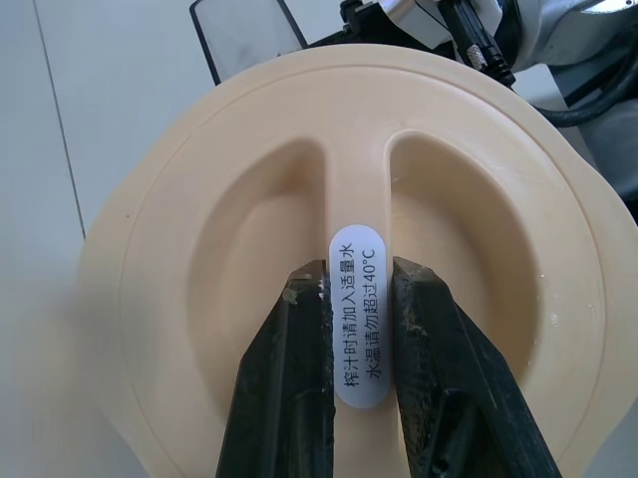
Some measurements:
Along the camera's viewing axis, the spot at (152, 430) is 9.6 cm out.
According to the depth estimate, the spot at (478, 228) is 10.9 cm from the camera.
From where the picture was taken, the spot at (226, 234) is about 11.2 cm away.
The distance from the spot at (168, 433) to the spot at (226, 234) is 5.3 cm.
